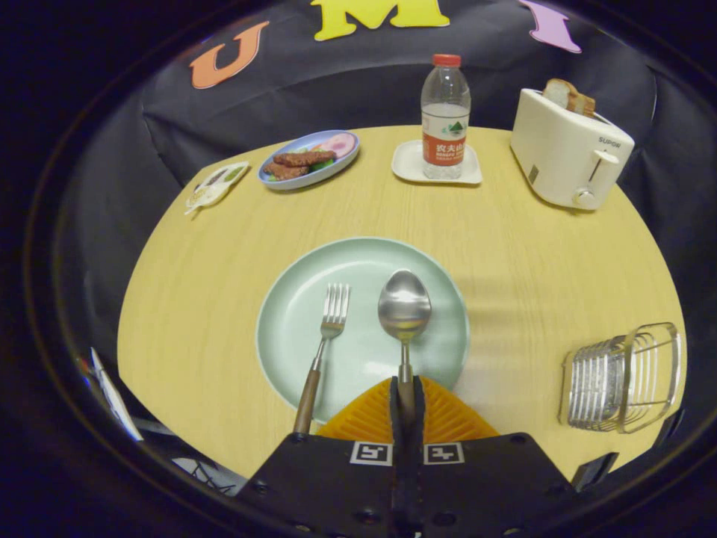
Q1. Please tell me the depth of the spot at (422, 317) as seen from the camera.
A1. It's about 16.3 centimeters away.

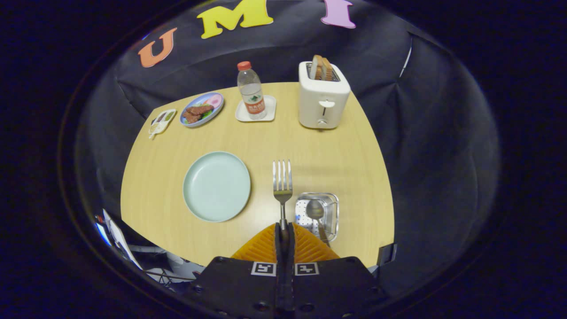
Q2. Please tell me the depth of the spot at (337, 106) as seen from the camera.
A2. It's about 31.4 centimeters away.

